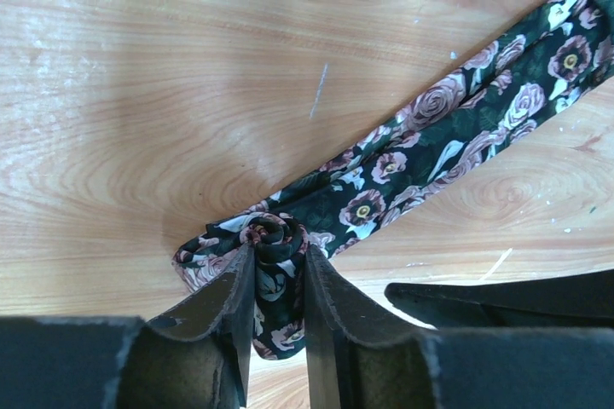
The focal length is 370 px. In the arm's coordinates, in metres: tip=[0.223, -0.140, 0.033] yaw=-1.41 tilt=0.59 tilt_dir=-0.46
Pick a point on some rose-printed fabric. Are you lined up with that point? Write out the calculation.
Rose-printed fabric: at (567, 48)
Going straight down, the gripper lands at: (280, 251)
Error right in the picture ≈ 0.157 m
Error up in the picture ≈ 0.078 m
Picture right, in the arm's axes = (cos(yaw), sin(yaw)) = (cos(-1.41), sin(-1.41)) = (0.160, -0.987)
Picture up, in the arm's axes = (-sin(yaw), cos(yaw)) = (0.987, 0.160)
Move = error right · picture right + error up · picture up = 0.157 · (0.160, -0.987) + 0.078 · (0.987, 0.160) = (0.102, -0.142) m
Target = tip + move = (0.223, -0.140) + (0.102, -0.142) = (0.325, -0.282) m
Length of the move = √(0.102² + (-0.142)²) = 0.175 m
Lined up (within 0.02 m)? 0.175 ≥ 0.02, so no
